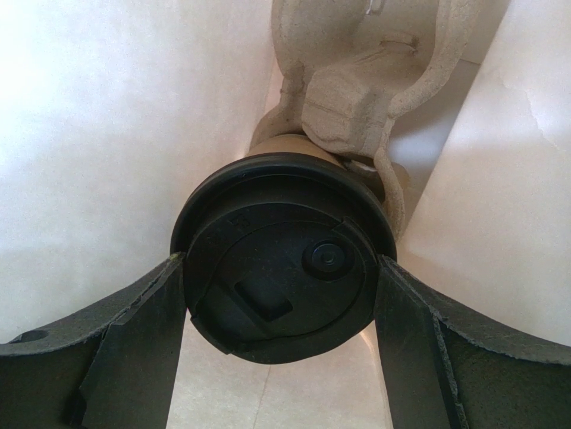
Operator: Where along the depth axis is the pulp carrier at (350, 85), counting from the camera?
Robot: about 16.0 centimeters
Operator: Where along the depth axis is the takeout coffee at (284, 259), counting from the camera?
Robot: about 13.6 centimeters
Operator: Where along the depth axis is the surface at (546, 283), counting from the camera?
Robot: about 19.2 centimeters
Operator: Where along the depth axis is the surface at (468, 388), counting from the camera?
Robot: about 7.2 centimeters
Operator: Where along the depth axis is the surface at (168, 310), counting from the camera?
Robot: about 11.6 centimeters
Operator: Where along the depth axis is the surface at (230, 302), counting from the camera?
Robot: about 14.0 centimeters
